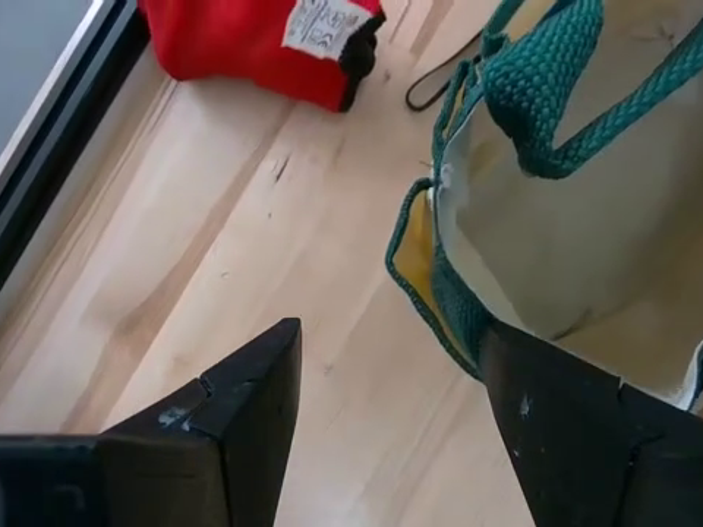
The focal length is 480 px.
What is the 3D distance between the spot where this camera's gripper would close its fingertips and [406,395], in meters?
0.136

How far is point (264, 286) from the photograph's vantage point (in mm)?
249

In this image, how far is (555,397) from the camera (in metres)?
0.074

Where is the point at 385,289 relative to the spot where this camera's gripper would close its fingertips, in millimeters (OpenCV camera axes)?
(8, -7, 132)

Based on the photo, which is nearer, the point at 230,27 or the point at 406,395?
the point at 230,27

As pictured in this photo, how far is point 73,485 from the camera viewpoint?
0.115ft

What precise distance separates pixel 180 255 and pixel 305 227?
70mm

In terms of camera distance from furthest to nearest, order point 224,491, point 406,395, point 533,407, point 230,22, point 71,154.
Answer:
point 71,154, point 406,395, point 230,22, point 533,407, point 224,491

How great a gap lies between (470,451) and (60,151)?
27.0 centimetres

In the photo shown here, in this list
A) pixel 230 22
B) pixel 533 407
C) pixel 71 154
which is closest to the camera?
pixel 533 407

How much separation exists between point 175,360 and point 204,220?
0.253ft

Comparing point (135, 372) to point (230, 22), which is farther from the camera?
point (135, 372)

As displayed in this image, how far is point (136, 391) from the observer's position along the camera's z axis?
253mm

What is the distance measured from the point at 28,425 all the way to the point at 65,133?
163mm

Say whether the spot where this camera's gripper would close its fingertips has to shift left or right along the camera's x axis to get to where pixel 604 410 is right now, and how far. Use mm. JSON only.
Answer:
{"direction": "right", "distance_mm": 25}

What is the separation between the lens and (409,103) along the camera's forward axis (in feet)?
0.804

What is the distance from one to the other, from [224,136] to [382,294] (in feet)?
0.397

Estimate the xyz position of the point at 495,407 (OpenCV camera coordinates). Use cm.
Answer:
(2.9, 3.0, 9.7)

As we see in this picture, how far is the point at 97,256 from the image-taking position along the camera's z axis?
0.262 metres

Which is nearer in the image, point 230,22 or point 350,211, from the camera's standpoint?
point 230,22

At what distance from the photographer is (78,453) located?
0.035 m

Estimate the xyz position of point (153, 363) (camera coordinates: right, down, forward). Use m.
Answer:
(-0.107, 0.054, 0.254)

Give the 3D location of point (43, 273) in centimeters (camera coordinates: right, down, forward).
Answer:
(-17.4, 0.5, 26.5)

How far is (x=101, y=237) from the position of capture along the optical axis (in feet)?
0.861

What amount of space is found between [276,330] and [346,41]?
14.6 centimetres

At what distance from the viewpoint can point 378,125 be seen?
248mm

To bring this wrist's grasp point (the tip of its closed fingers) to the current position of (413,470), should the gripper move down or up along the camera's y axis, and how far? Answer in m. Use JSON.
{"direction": "down", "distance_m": 0.082}
